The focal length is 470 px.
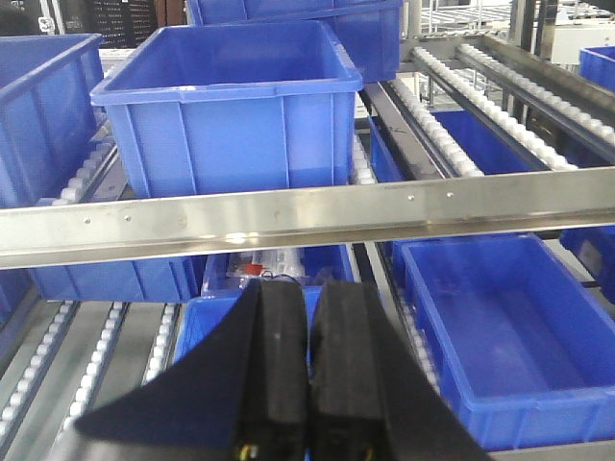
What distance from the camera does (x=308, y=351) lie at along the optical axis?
9.7cm

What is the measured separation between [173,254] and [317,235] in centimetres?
20.2

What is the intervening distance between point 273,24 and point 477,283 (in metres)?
0.880

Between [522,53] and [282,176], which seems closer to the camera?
[282,176]

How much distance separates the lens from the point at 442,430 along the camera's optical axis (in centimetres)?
7.0

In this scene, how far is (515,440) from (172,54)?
102.7 cm

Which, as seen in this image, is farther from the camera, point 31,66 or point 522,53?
point 522,53

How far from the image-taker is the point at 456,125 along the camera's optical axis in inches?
65.71

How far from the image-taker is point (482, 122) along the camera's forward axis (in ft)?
3.453

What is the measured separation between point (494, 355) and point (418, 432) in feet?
3.998

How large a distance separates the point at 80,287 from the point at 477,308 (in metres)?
1.019

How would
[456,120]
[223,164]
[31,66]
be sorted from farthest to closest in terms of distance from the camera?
[456,120] > [31,66] > [223,164]

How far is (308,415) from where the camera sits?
7.8 centimetres

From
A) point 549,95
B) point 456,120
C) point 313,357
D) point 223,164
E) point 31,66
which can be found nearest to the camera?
point 313,357

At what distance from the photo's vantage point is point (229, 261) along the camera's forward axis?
1.231m

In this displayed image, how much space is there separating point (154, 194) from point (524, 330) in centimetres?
99.5

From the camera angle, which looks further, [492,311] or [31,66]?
[492,311]

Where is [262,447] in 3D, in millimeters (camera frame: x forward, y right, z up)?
(74, -5, -37)

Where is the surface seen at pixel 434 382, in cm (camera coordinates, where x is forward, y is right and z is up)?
(98.5, 28.1, -35.6)

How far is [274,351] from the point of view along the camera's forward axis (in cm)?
9.1

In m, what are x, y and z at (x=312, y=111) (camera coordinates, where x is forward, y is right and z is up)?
(0.648, 0.021, 0.132)

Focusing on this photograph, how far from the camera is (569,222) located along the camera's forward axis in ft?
2.315

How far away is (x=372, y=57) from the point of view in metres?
1.140
